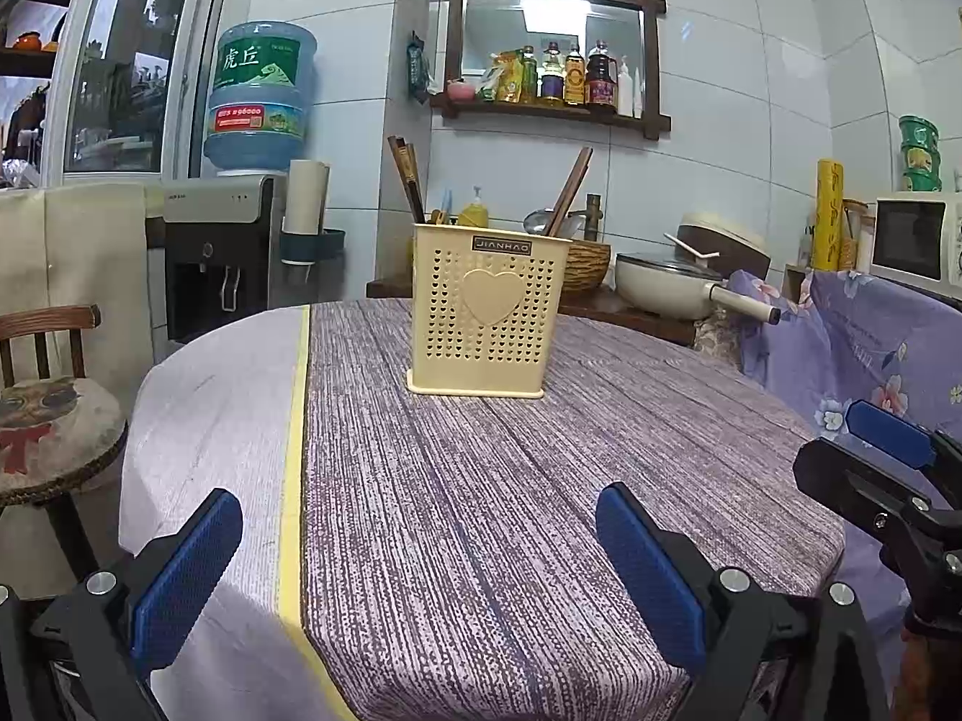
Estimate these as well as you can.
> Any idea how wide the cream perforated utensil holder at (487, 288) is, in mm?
About 132 mm across.
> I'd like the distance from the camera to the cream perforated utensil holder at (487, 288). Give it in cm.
I'd estimate 38.1 cm.
